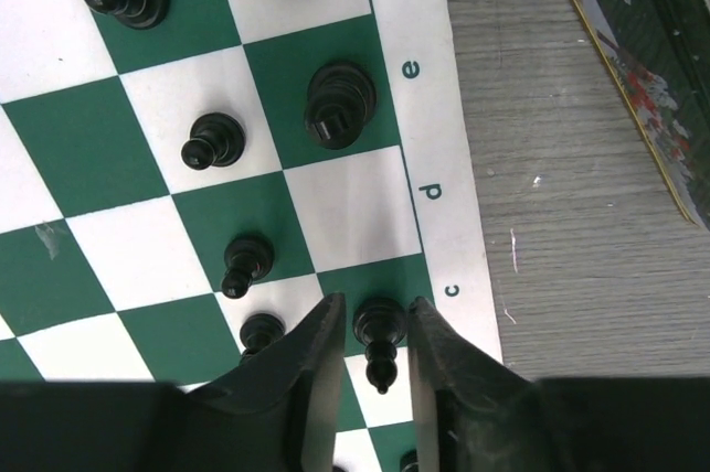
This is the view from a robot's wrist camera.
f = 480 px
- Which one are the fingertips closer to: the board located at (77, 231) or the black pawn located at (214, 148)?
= black pawn
